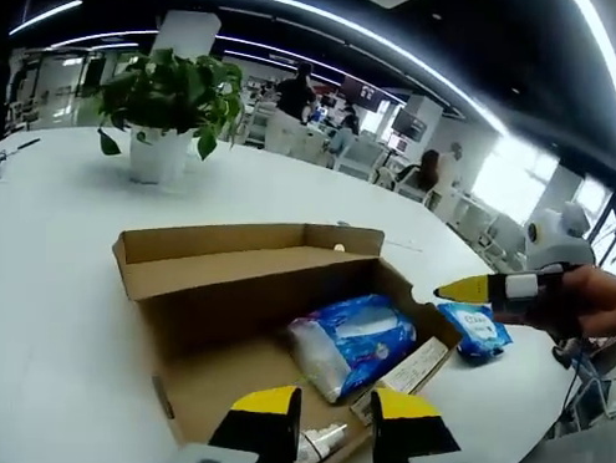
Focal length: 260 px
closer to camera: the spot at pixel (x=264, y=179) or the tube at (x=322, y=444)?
tube at (x=322, y=444)
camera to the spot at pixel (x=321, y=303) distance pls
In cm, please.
30.8
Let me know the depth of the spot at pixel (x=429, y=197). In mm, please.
3190
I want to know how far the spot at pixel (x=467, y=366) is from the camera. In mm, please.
320
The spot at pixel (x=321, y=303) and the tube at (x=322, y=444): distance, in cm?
17.3
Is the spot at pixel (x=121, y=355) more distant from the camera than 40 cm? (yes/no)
no
